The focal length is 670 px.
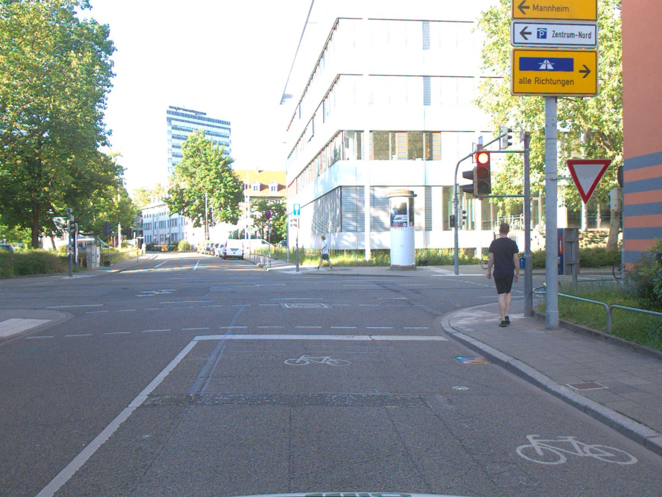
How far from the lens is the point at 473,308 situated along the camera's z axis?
16.0 metres

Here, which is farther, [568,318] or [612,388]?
[568,318]

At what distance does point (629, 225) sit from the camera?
56.7 ft

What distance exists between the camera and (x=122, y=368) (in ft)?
28.3

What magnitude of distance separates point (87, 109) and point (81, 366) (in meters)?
26.2

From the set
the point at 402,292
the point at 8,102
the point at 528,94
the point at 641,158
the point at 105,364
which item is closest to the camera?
the point at 105,364

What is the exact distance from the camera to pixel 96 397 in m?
7.01

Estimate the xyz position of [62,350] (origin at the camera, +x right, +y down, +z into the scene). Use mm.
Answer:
(-4275, 1543, 10577)

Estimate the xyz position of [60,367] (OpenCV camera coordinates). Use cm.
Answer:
(-366, 153, 901)

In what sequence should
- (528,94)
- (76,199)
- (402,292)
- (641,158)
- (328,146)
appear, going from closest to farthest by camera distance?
(528,94), (641,158), (402,292), (76,199), (328,146)

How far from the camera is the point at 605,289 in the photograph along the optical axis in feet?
48.6

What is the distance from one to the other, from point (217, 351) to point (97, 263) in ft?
128

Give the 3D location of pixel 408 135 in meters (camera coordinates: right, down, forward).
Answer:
(5.62, -7.88, 48.79)

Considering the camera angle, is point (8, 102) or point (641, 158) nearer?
point (641, 158)

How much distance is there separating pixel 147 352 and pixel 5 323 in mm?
6004

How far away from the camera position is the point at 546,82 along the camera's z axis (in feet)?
36.7

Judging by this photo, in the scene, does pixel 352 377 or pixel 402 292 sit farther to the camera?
pixel 402 292

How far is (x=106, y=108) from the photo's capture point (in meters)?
35.4

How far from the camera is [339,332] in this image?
11.9 m

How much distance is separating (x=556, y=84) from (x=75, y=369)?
338 inches

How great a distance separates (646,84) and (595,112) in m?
15.9

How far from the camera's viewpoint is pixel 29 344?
11393 mm

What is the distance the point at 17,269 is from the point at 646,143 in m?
29.9
